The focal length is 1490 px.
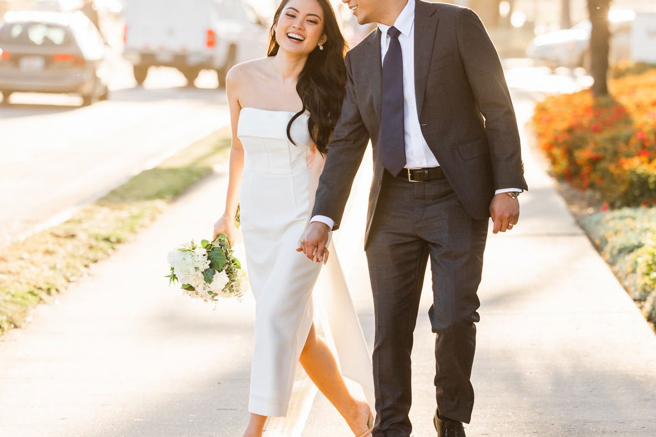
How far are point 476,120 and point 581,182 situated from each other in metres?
9.35

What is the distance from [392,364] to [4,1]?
6024 centimetres

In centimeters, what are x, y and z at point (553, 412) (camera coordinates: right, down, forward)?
(94, 81, 631)

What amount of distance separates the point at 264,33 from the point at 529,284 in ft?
85.6

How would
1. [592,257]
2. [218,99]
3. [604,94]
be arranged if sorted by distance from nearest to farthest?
[592,257], [604,94], [218,99]

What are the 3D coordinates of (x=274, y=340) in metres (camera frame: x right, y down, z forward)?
(-0.19, 0.43, 5.33)

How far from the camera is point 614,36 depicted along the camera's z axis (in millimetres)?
41333

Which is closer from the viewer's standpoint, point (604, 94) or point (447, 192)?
point (447, 192)

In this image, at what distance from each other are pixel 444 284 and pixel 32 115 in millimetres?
19431

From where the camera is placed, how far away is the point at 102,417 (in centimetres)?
619

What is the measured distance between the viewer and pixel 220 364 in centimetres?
727

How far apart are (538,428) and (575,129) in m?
9.89

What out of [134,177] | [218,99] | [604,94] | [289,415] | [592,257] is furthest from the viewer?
[218,99]

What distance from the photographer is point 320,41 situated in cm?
546

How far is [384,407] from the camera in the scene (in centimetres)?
536

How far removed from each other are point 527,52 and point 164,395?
3916 cm

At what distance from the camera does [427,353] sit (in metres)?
7.46

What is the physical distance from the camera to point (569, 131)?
15585 mm

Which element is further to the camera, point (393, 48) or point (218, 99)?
point (218, 99)

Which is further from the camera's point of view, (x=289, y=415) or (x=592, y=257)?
(x=592, y=257)

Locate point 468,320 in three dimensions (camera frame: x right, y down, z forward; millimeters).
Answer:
(492, 357, 5266)

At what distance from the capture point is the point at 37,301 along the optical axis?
342 inches

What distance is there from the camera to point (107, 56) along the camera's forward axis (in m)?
27.4
